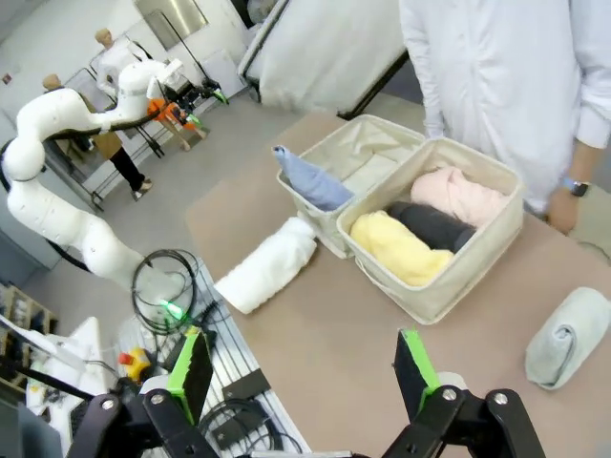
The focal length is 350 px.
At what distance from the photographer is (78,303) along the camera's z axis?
2832 mm

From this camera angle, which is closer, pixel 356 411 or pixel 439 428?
pixel 439 428

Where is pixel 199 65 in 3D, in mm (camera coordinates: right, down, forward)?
(-1326, -2115, 3799)

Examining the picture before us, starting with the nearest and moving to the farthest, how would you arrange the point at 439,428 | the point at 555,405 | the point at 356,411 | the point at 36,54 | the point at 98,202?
the point at 439,428 → the point at 555,405 → the point at 356,411 → the point at 36,54 → the point at 98,202

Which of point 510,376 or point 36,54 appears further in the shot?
point 36,54

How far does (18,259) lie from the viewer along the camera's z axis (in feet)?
11.809

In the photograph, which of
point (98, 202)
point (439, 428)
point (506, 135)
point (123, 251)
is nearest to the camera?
point (439, 428)

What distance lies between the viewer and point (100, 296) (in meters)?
2.722

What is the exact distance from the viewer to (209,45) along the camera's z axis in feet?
12.570

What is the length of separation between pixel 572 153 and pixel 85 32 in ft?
15.138

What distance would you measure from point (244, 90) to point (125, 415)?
4.421 m

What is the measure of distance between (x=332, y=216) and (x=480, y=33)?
435 millimetres

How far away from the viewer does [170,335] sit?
0.949 metres

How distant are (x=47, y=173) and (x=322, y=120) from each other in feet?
12.809

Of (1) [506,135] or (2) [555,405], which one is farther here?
(1) [506,135]

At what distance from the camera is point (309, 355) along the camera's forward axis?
2.038 ft

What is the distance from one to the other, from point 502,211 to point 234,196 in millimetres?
771

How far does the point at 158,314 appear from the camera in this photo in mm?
967

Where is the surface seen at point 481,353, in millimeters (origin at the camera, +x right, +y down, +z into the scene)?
(283, 190, 488)

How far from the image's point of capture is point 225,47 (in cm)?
393.8

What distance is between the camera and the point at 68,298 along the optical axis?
2.999m

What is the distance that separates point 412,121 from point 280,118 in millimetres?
1326

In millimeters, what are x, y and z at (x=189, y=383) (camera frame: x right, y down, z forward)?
(-41, 52, 111)
